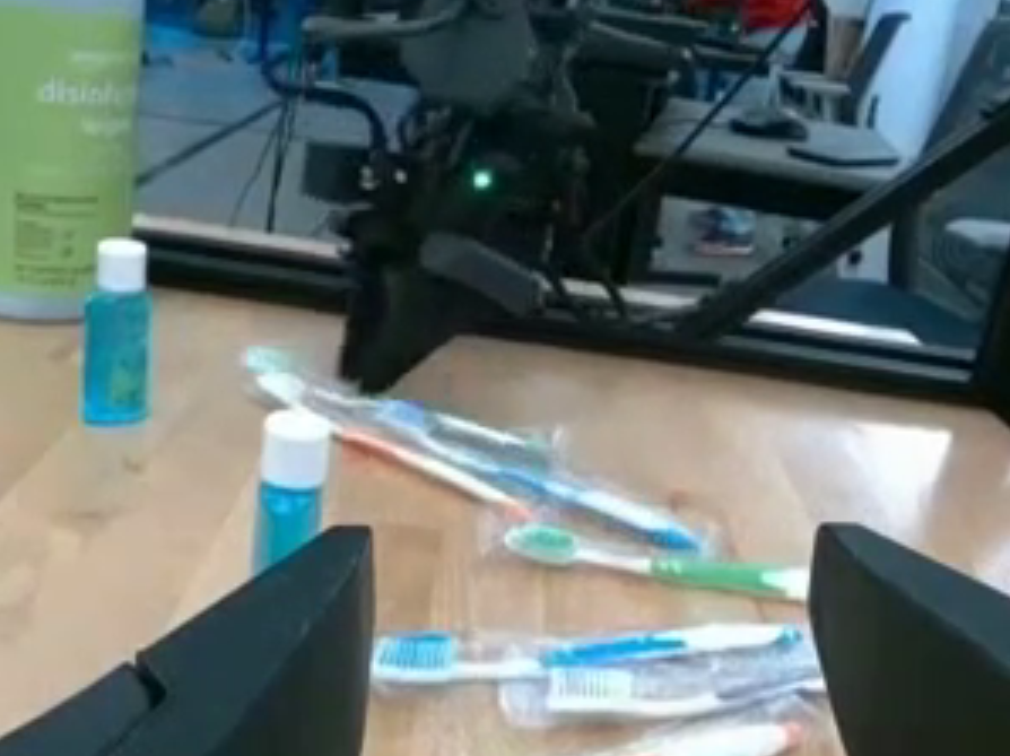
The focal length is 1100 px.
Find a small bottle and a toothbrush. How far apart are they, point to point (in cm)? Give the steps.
Small bottle: pixel (120, 310), depth ≈ 52.7 cm
Toothbrush: pixel (540, 544), depth ≈ 49.2 cm
Offset in the image plane ≈ 22.7 cm
Depth offset = 52.7 - 49.2 = 3.5 cm
Straight-line distance = √(offset in the image plane² + depth offset²) = √(22.7² + 3.5²) = 23.0 cm
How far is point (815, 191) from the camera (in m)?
1.263
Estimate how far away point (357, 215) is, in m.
0.597
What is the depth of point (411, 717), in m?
0.370
